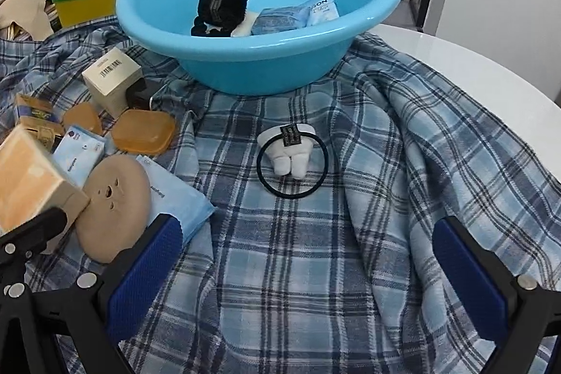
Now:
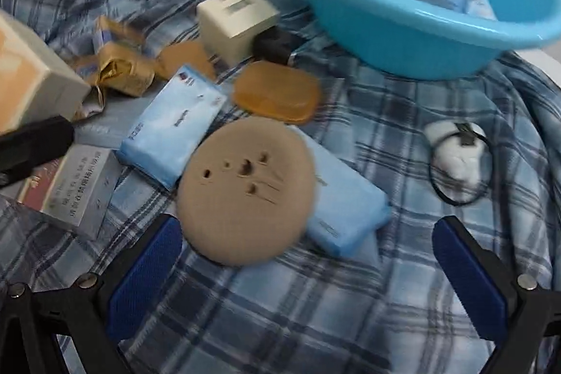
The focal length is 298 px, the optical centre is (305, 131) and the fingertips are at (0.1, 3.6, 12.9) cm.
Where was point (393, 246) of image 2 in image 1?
[226, 238]
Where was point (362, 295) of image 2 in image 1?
[198, 278]
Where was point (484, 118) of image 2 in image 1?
[322, 116]
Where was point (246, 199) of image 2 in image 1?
[109, 214]
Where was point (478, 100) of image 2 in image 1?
[317, 101]
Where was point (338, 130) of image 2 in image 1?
[184, 154]
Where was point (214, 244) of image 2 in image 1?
[95, 249]
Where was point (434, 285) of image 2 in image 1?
[267, 268]
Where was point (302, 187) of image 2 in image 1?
[138, 199]
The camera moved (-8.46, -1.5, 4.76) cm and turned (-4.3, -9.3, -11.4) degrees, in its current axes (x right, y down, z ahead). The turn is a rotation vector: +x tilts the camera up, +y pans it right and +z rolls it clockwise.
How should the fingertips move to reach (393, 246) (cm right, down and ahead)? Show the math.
Match in image 1: (226, 238)
Lens distortion: too large to triangulate
Estimated depth ≈ 15.5 cm
Right of the camera ≈ 5.0 cm
Down from the camera ≈ 6.5 cm
Offset = (right, down, depth) - fingertips = (5.0, 6.5, 15.5) - (0.1, 3.6, 12.9) = (4.9, 2.9, 2.6) cm
Between the fingers? no
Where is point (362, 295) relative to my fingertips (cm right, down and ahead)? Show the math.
Match in image 1: (198, 278)
Lens distortion: too large to triangulate
Estimated depth ≈ 13.1 cm
Right of the camera ≈ 2.9 cm
Down from the camera ≈ 8.2 cm
Offset = (right, down, depth) - fingertips = (2.9, 8.2, 13.1) - (0.1, 3.6, 12.9) = (2.8, 4.6, 0.2) cm
Between the fingers? no
